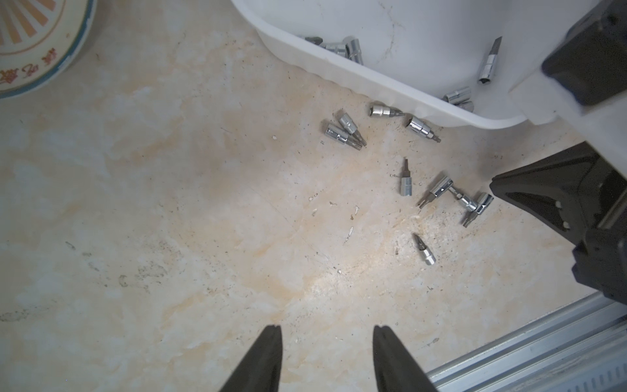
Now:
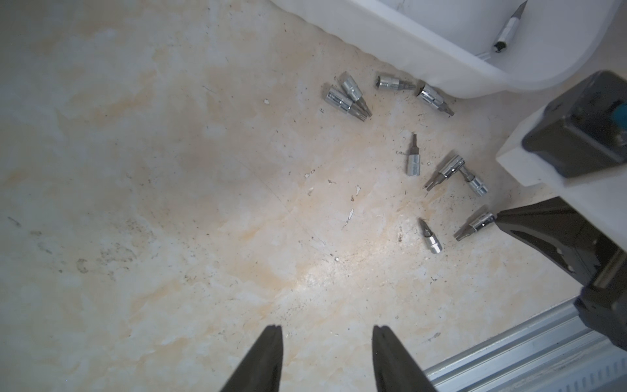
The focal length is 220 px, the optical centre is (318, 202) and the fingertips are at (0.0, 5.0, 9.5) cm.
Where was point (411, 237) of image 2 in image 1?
[407, 251]
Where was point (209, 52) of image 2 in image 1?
[226, 99]
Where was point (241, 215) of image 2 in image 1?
[254, 234]
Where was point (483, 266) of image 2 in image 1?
[477, 276]
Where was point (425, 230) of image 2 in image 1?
[419, 243]
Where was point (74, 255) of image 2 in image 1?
[117, 272]
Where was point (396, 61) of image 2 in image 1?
[384, 100]
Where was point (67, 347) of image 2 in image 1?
[110, 350]
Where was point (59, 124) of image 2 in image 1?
[106, 165]
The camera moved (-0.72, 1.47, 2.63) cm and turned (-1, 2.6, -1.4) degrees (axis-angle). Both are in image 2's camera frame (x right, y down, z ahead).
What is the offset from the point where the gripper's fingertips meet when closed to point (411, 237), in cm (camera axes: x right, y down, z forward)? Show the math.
Match in image 1: (407, 251)
Lens distortion: small
With the camera's turn undone = (407, 251) rotated by (1, -2.6, 1.4) degrees = (394, 248)
Parallax in x = 394 - 411 = -17 px
Pixels from centre = 394 - 318 = 76 px
Depth = (focal length * move right - pixels from centre * move ahead) / parallax = (220 * (-0.72) - 76 * 2.63) / (-17) = (-158.4 - 199.88) / (-17) = -358.28 / (-17) = 21.1 cm
Right of the camera ≈ 9.0 cm
Down from the camera ≈ 3.1 cm
Offset = (right, down, depth) - fingertips = (9.0, 3.1, 21.1) - (0.0, 5.0, 9.5) = (9.0, -1.9, 11.6) cm
Between the fingers? no
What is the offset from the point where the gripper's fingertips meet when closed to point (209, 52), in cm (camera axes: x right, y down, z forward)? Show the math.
Match in image 1: (226, 99)
Lens distortion: small
With the camera's turn undone = (226, 99) rotated by (1, -2.6, 1.4) degrees = (216, 90)
Parallax in y = 90 - 52 = 38 px
Pixels from centre = 90 - 202 = -112 px
Depth = (focal length * move down - pixels from centre * move ahead) / parallax = (220 * 1.47 - (-112) * 2.63) / 38 = (323.4 - (-294.56)) / 38 = 617.96 / 38 = 16.3 cm
Right of the camera ≈ -8.1 cm
Down from the camera ≈ -10.5 cm
Offset = (right, down, depth) - fingertips = (-8.1, -10.5, 16.3) - (0.0, 5.0, 9.5) = (-8.1, -15.5, 6.8) cm
Between the fingers? no
